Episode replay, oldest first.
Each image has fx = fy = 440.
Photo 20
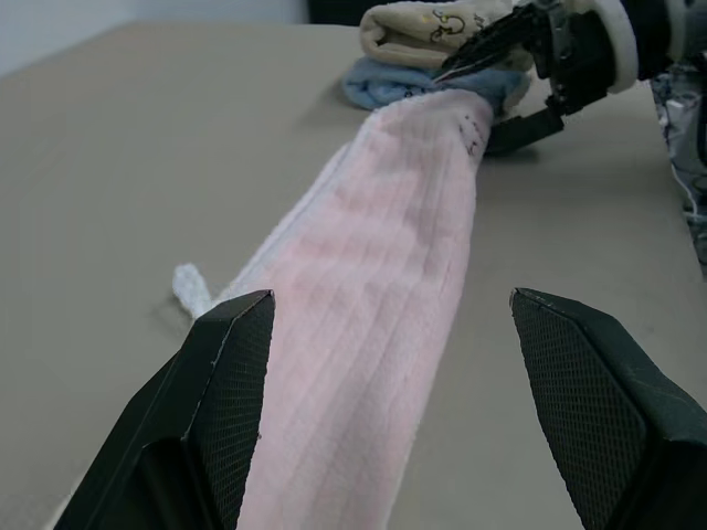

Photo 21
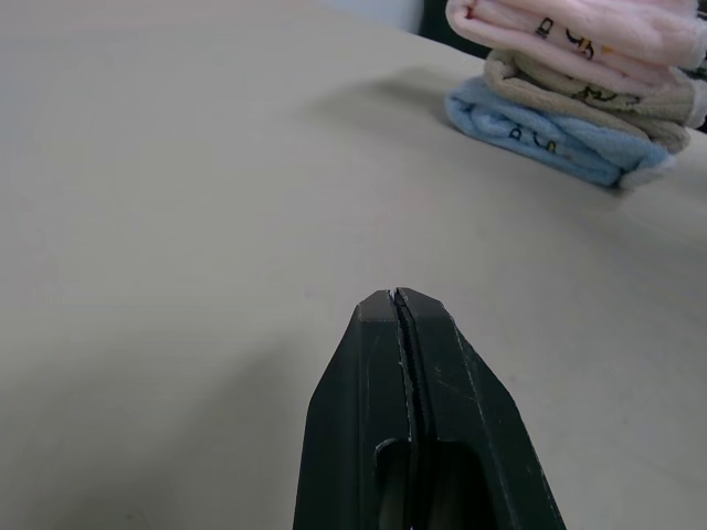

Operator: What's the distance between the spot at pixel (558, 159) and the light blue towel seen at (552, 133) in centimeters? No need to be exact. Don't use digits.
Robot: two centimetres
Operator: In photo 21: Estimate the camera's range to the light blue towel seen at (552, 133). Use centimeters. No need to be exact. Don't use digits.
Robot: thirty-four centimetres
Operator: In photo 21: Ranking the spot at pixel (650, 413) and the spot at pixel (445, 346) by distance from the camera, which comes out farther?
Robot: the spot at pixel (650, 413)
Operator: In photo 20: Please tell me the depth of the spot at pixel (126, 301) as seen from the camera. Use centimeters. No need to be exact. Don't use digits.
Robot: twenty-five centimetres
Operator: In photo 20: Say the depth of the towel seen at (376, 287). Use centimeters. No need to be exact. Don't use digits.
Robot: twenty-two centimetres
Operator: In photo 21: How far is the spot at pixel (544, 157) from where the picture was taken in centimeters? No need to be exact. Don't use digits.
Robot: thirty-five centimetres
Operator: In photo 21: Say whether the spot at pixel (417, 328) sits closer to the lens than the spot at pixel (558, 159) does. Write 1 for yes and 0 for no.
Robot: 1
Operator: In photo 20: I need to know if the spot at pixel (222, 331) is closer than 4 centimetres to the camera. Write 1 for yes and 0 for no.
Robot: 0
